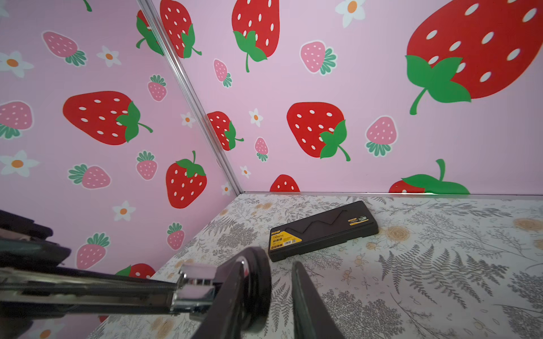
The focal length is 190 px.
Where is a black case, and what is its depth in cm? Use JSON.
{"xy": [346, 223], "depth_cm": 42.5}
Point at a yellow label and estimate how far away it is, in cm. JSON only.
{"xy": [283, 239], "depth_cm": 46.4}
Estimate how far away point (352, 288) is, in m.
0.326
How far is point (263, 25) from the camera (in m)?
0.517
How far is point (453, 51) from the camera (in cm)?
33.6
